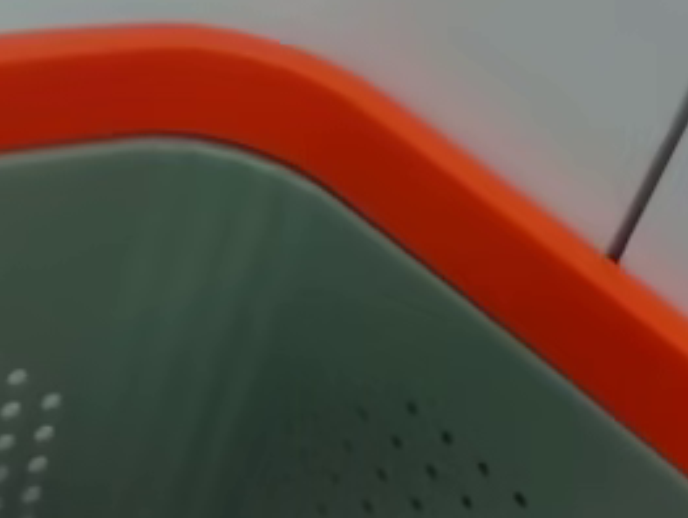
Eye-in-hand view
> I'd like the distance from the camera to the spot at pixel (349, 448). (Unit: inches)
Maybe 14.2in.
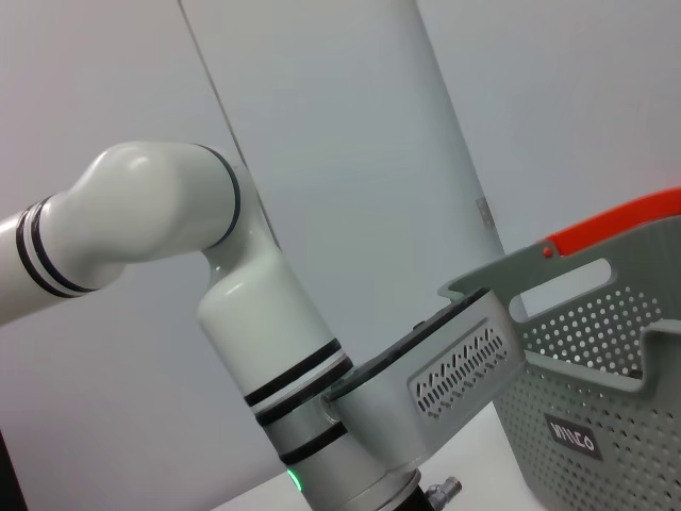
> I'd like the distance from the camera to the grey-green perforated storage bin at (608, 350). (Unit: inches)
Maybe 24.3in.
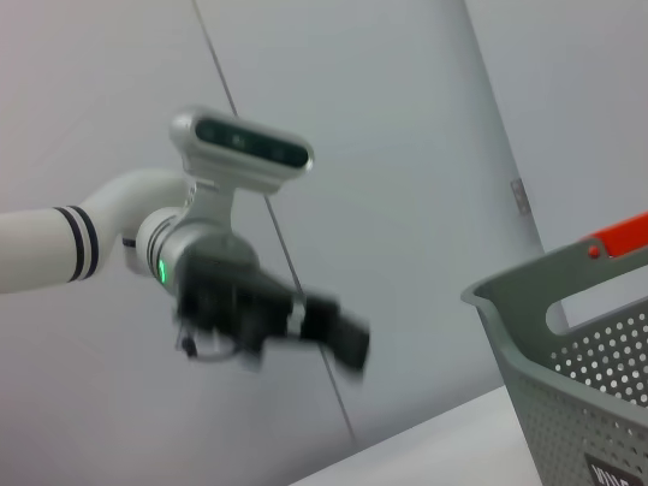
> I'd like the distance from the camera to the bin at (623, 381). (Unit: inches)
Maybe 23.0in.
